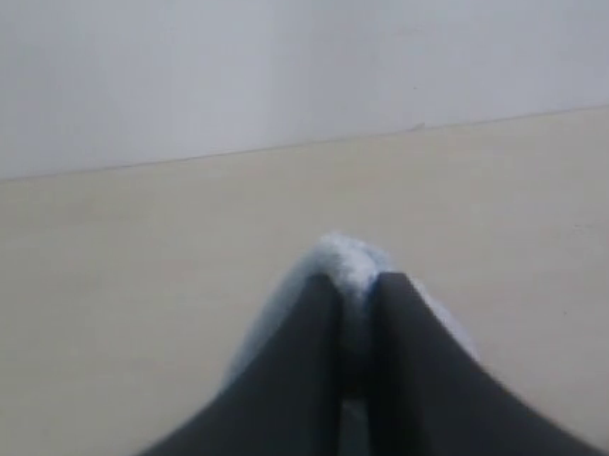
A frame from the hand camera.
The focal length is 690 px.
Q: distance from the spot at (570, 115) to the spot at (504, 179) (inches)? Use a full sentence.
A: Between the spot at (570, 115) and the spot at (504, 179), the distance is 8.2 in.
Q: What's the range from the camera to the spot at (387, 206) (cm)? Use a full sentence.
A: From the lens, the spot at (387, 206) is about 80.7 cm away.
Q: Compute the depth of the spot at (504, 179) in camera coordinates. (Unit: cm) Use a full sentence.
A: The distance from the camera to the spot at (504, 179) is 84.5 cm.
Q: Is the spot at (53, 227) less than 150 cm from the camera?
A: Yes
